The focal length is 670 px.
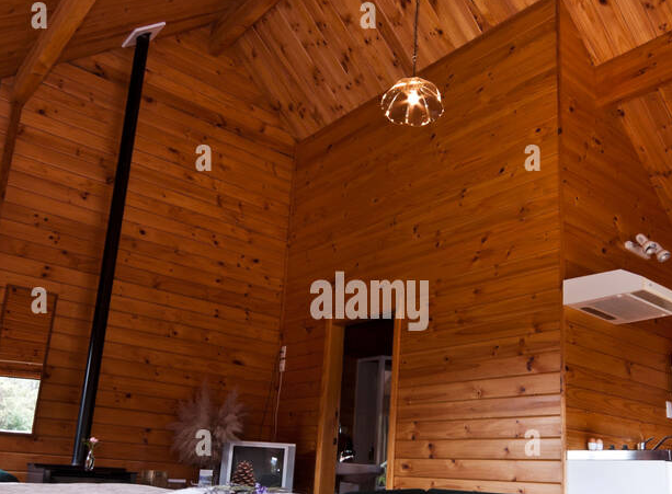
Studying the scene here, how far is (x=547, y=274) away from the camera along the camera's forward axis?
13.6ft

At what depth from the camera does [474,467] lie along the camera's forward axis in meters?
4.16

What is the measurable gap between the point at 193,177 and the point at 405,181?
202cm

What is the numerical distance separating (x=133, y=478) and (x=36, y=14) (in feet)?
10.6

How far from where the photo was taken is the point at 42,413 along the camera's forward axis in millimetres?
5061

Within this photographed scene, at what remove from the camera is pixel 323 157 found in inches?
261

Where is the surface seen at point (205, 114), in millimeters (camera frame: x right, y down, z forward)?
(-1206, -1192, 6612)

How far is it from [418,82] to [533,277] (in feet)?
4.62

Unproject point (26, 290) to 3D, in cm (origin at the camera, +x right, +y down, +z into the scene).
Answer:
(-236, 37, 527)

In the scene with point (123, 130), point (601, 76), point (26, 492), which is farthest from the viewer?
point (123, 130)

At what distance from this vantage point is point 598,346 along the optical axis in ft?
13.6

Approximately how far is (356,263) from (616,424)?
8.32ft

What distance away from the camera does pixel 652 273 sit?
4886mm

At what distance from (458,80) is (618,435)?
9.55 feet

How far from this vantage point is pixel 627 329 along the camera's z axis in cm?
445

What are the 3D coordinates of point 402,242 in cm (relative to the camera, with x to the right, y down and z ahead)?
(54, -1, 538)

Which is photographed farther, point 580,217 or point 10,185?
point 10,185

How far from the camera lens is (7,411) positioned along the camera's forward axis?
4917mm

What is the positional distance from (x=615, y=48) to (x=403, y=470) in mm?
3289

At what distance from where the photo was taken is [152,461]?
5383mm

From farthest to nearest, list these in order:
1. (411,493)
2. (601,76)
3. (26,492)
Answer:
(601,76) → (411,493) → (26,492)

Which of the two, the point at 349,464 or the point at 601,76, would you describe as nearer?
the point at 601,76
